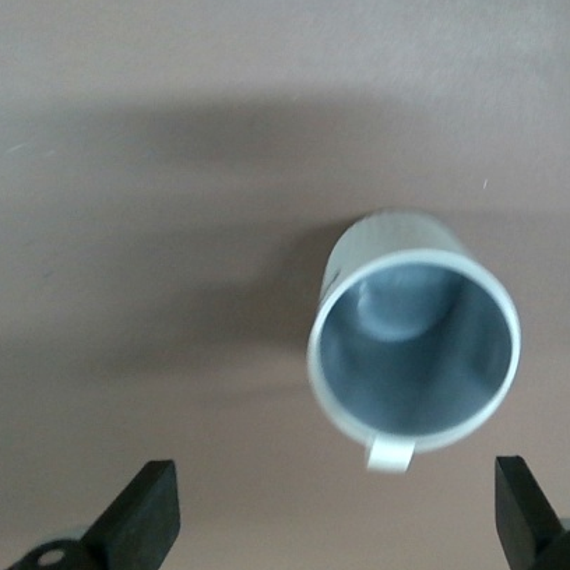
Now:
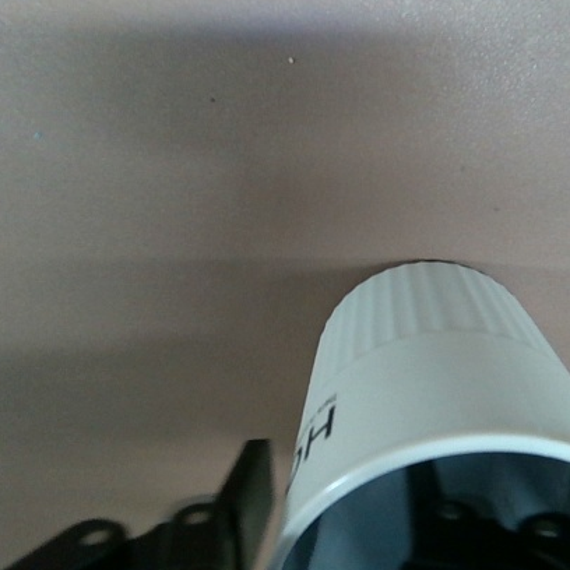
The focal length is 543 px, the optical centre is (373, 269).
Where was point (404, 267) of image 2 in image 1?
[375, 215]
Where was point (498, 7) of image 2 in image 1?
[412, 57]
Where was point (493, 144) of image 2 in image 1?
[420, 135]
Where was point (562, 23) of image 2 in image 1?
[450, 62]
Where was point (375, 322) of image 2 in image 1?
[358, 238]
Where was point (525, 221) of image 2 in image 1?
[446, 180]
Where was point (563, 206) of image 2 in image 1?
[467, 169]
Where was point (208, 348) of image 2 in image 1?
[256, 282]
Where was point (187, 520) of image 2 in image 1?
on the gripper
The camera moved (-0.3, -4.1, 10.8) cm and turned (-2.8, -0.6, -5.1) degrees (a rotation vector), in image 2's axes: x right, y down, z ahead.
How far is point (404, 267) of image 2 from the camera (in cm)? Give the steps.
Match in image 1: (375, 215)
Lens distortion: small
Without the rotation = (375, 215) rotated by (2.8, 0.6, 5.1) degrees = (387, 189)
Parallax in y = 189 − 267 = -78 px
Pixels from centre = 189 − 269 = -80 px
Depth = (focal length × move down − pixels from centre × move ahead) ÷ parallax = (543 × (-4.1) − (-80) × 10.8) ÷ (-78) = (-2226.3 − (-864)) ÷ (-78) = -1362.3 ÷ (-78) = 17.5 cm
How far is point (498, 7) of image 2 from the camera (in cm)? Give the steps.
Match in image 1: (412, 57)
Lens distortion: small
Without the rotation = (412, 57) rotated by (2.8, 0.6, 5.1) degrees = (439, 30)
Parallax in x = 439 − 498 = -59 px
Pixels from centre = 439 − 373 = 66 px
Depth = (focal length × move right − pixels from centre × move ahead) ÷ parallax = (543 × (-0.3) − 66 × 10.8) ÷ (-59) = (-162.9 − 712.8) ÷ (-59) = -875.7 ÷ (-59) = 14.8 cm
